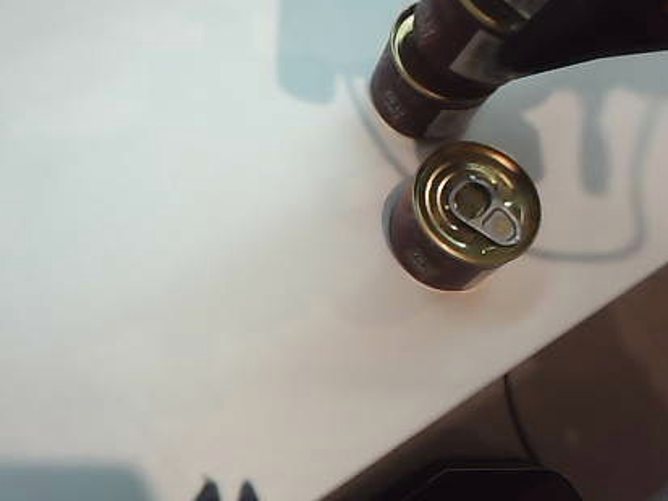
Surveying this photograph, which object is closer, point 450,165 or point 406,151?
point 450,165

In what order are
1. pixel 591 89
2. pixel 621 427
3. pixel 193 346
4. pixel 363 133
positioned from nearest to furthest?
pixel 193 346
pixel 363 133
pixel 591 89
pixel 621 427

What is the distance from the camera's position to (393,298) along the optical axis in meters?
0.314

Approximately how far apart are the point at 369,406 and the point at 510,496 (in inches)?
28.88

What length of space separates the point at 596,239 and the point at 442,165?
0.311ft

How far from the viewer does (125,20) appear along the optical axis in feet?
1.090

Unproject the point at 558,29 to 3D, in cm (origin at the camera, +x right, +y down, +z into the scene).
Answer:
(7.5, -7.4, 24.7)

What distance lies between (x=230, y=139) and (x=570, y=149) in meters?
0.165

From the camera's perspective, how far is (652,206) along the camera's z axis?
1.183ft

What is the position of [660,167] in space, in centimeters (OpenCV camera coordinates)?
(16.1, -4.1, 37.0)

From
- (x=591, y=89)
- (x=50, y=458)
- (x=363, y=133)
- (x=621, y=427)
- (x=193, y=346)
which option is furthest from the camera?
(x=621, y=427)

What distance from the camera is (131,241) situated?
0.973 feet

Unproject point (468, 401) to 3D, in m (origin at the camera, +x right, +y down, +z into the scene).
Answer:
(0.055, 0.062, 0.307)

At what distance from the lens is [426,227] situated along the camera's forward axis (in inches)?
11.38

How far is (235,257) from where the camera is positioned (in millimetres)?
304

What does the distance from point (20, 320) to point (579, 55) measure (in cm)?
22.5

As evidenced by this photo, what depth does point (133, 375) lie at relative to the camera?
0.279 m

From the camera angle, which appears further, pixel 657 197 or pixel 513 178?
pixel 657 197

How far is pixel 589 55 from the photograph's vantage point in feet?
0.834

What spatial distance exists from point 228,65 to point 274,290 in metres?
0.111

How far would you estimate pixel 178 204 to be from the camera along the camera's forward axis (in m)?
0.307

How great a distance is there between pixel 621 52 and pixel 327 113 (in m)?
0.134

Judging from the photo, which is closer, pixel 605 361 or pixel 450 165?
pixel 450 165
